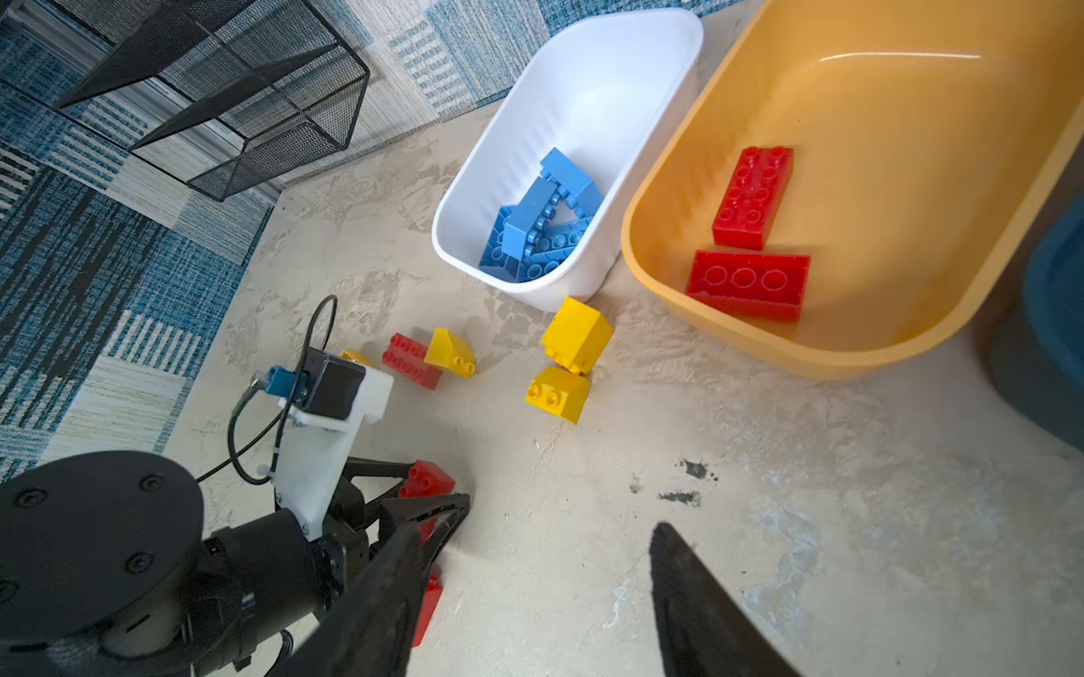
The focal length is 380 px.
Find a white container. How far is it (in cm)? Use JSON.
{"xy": [600, 100], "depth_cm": 38.3}
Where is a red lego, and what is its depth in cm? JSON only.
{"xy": [743, 217], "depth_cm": 24.6}
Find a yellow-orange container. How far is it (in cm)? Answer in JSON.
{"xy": [923, 100], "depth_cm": 24.1}
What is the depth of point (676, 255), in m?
0.281
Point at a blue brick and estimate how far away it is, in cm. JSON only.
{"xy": [532, 212], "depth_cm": 30.6}
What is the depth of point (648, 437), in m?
0.251
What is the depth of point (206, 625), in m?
0.171
